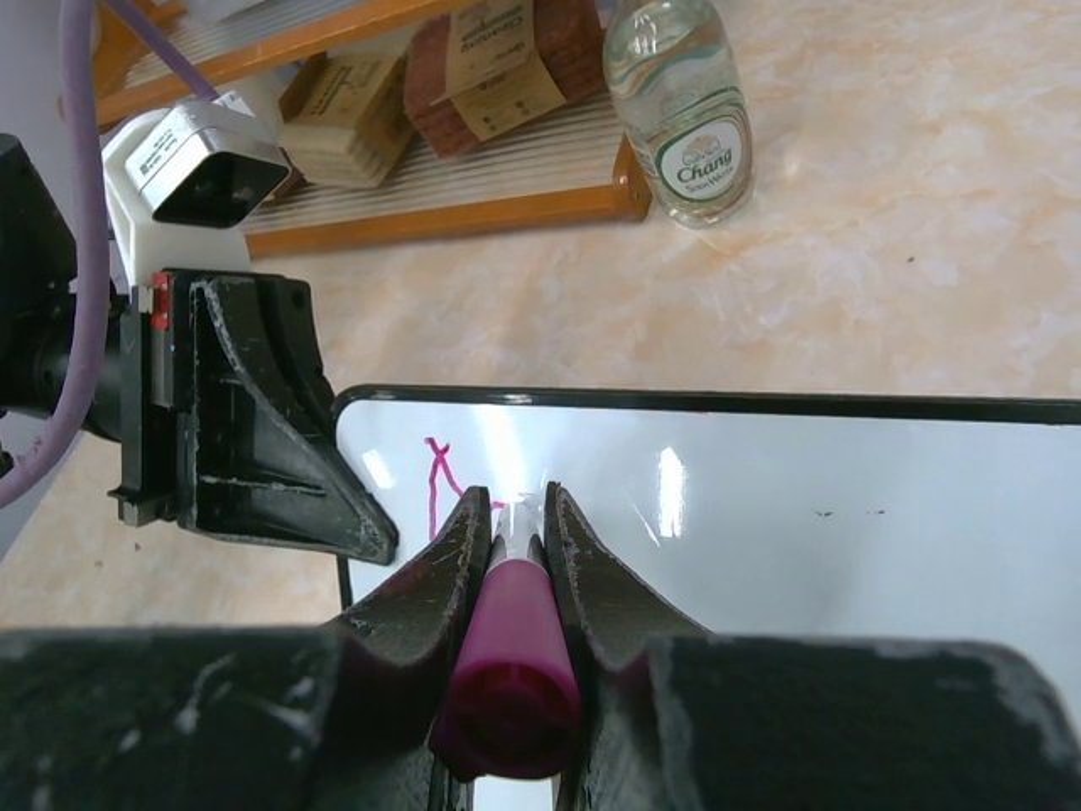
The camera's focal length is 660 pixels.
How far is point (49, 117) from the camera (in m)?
0.60
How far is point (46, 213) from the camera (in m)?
0.26
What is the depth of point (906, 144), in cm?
37.6
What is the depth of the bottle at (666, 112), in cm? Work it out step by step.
Real size ≈ 6.3 cm
Edges: (624, 124), (741, 92)
Size in pixels = √((741 − 624)² + (124 − 92)²) = 121 px
Distance = focal length × real size / size in pixels = 660 × 6.3 / 121 = 34.4 cm
